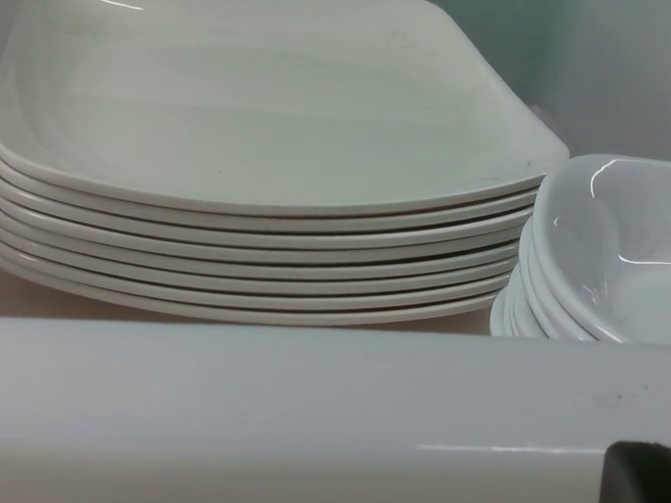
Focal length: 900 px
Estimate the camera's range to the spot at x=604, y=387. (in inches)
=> 5.8 in
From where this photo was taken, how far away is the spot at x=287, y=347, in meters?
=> 0.144 m
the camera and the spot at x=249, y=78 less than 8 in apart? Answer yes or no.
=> No
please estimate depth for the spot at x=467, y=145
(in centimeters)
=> 42.5 cm
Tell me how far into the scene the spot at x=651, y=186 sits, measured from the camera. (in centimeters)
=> 30.8 cm
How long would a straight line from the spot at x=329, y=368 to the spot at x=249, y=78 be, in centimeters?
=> 35.1 cm
